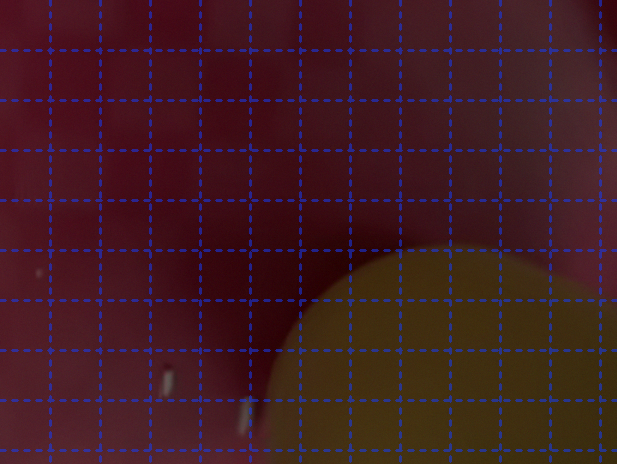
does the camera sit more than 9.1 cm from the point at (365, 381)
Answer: yes
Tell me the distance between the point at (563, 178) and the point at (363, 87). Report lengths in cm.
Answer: 4.3
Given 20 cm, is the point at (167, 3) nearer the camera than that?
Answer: yes
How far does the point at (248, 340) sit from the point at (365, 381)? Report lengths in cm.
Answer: 3.2
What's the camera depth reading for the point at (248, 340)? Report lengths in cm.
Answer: 14.2
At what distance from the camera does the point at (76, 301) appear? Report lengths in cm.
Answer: 13.0
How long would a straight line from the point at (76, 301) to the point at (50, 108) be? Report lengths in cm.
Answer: 2.9
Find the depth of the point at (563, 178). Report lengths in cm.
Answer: 15.5
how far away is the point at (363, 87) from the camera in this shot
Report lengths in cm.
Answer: 13.7
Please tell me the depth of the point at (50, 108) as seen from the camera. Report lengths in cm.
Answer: 12.1
